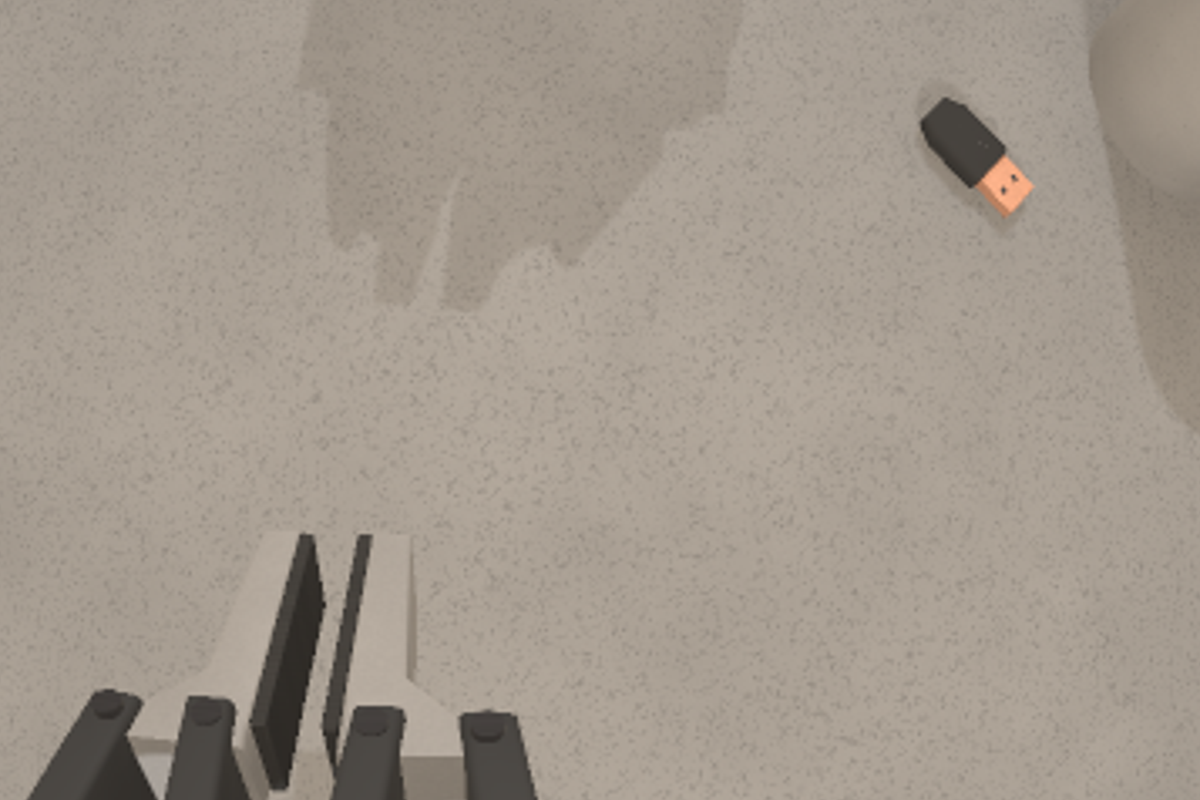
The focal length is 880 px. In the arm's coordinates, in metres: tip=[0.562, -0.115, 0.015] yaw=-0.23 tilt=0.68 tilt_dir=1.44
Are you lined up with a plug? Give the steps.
Plug: at (973, 156)
Going straight down, the gripper lands at: (401, 558)
Offset right in the picture ≈ 0.147 m
Offset up in the picture ≈ 0.098 m
Picture right, in the arm's axes = (cos(yaw), sin(yaw)) = (cos(-0.23), sin(-0.23)) = (0.974, -0.228)
Picture up, in the arm's axes = (-sin(yaw), cos(yaw)) = (0.228, 0.974)
Move = offset right × picture right + offset up × picture up = 0.147 × (0.974, -0.228) + 0.098 × (0.228, 0.974) = (0.166, 0.062) m
New position = tip + move = (0.562, -0.115) + (0.166, 0.062) = (0.728, -0.053) m
Distance to move = √(0.166² + 0.062²) = 0.177 m
Lined up (within 0.02 m)? 0.177 ≥ 0.02, so no
